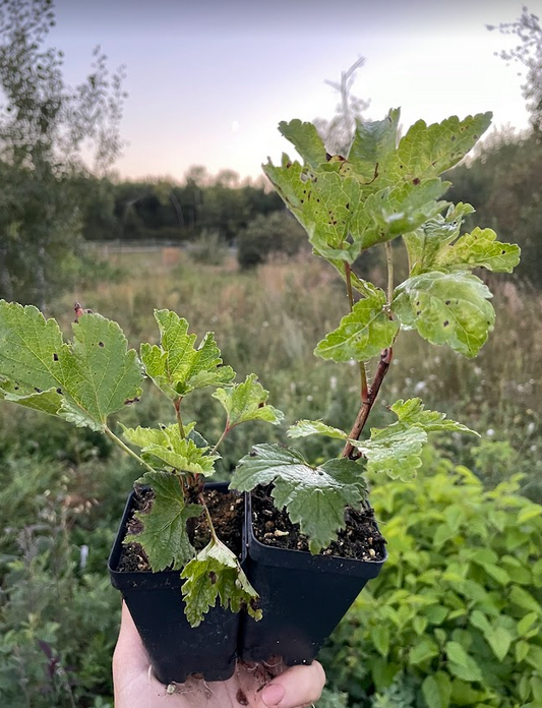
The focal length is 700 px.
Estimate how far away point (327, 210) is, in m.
0.368
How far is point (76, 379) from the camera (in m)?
0.402
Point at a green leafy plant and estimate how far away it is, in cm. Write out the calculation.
Location: (378, 314)
Edge pixels: (320, 549), (418, 122)
Apparent size = √((418 − 320)² + (549 − 122)²) = 438 px
Physical size ≈ 23.8 cm
Depth = focal length × physical size / apparent size = 700 × 23.8 / 438 = 38.0 cm
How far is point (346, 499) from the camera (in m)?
0.387
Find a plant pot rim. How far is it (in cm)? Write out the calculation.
Location: (305, 554)
Edge pixels: (246, 538), (377, 574)
Apparent size = √((377 − 246)² + (574 − 538)²) = 136 px
Physical size ≈ 8.2 cm
Depth = focal length × physical size / apparent size = 700 × 8.2 / 136 = 42.2 cm
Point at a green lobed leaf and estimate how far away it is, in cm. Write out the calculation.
Location: (304, 488)
Edge pixels: (241, 459), (345, 508)
Apparent size = √((345 − 241)² + (508 − 459)²) = 115 px
Physical size ≈ 6.4 cm
Depth = focal length × physical size / apparent size = 700 × 6.4 / 115 = 39.0 cm
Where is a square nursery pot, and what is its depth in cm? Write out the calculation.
Location: (171, 620)
Edge pixels: (118, 532), (216, 679)
Apparent size = √((216 − 118)² + (679 − 532)²) = 177 px
Physical size ≈ 11.9 cm
Depth = focal length × physical size / apparent size = 700 × 11.9 / 177 = 47.1 cm
